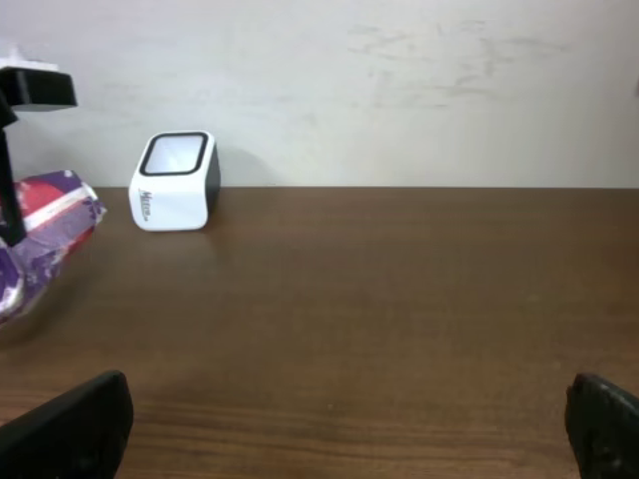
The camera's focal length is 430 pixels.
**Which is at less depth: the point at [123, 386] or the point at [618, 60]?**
point at [123, 386]

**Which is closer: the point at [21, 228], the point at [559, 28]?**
point at [21, 228]

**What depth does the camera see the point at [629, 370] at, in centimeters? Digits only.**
31

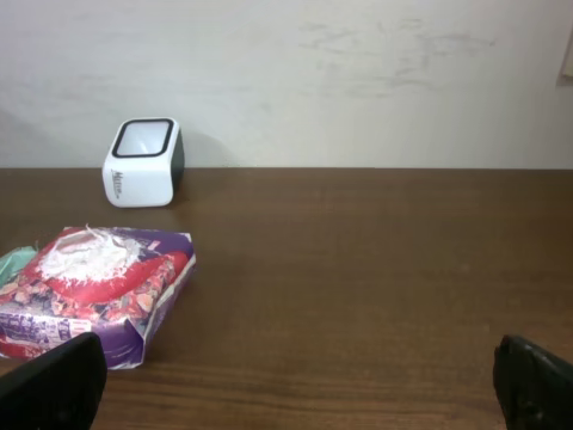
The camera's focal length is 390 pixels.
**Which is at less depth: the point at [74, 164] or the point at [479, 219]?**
point at [479, 219]

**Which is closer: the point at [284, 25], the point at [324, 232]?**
point at [324, 232]

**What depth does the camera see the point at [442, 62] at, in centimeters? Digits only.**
54

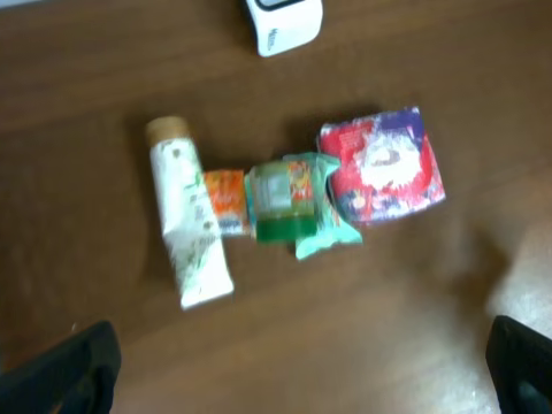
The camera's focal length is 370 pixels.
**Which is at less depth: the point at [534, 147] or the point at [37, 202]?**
point at [37, 202]

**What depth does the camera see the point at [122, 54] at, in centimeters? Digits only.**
48

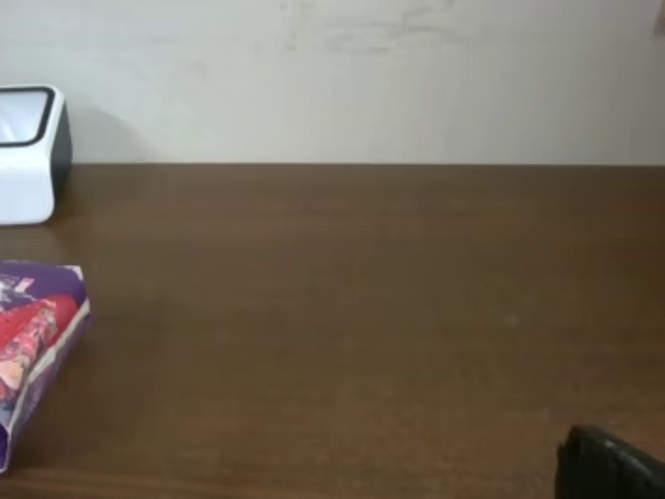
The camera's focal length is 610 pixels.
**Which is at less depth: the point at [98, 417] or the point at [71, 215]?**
point at [98, 417]

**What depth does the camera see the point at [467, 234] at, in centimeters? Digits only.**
52

